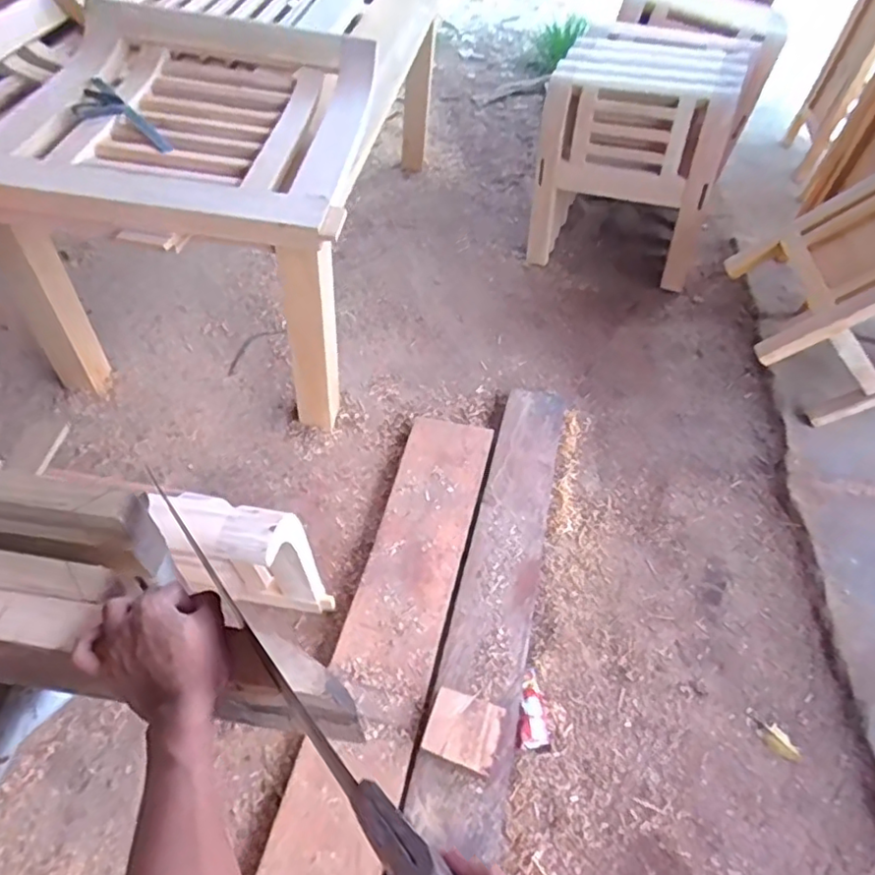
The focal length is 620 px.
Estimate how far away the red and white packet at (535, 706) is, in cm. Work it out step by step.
Opposite edges: (531, 669), (536, 752)
Real size across the line of sight ≈ 18.1 cm
Apparent size = √((536 - 531)² + (752 - 669)²) = 83 px
Depth = focal length · real size / apparent size = 620 · 18.1 / 83 = 135.2 cm
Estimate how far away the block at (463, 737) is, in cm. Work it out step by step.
Opposite edges: (428, 719), (499, 743)
Real size across the line of sight ≈ 15.2 cm
Apparent size = √((499 - 428)² + (743 - 719)²) = 75 px
Depth = focal length · real size / apparent size = 620 · 15.2 / 75 = 125.7 cm
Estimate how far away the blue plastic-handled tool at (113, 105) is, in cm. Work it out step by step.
Opposite edges: (83, 90), (171, 151)
Real size across the line of sight ≈ 21.5 cm
Apparent size = √((171 - 83)² + (151 - 90)²) = 107 px
Depth = focal length · real size / apparent size = 620 · 21.5 / 107 = 124.6 cm
